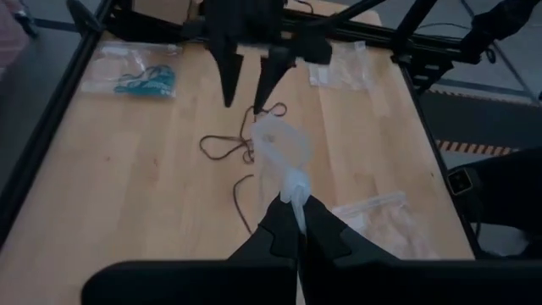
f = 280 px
Query: From the camera, how far is pixel (58,282) (centimeters)? Just the number.
Result: 34.1
Query: depth of pixel (321,58)
Measure in centimeters. Just the number.
Result: 29.9
Query: Check whether the distance from the camera to pixel (439,113) exceeds 420 centimetres.
Result: No.
Query: what is distance of pixel (131,72) to the camera
Measure in centimeters. Just the number.
Result: 53.3
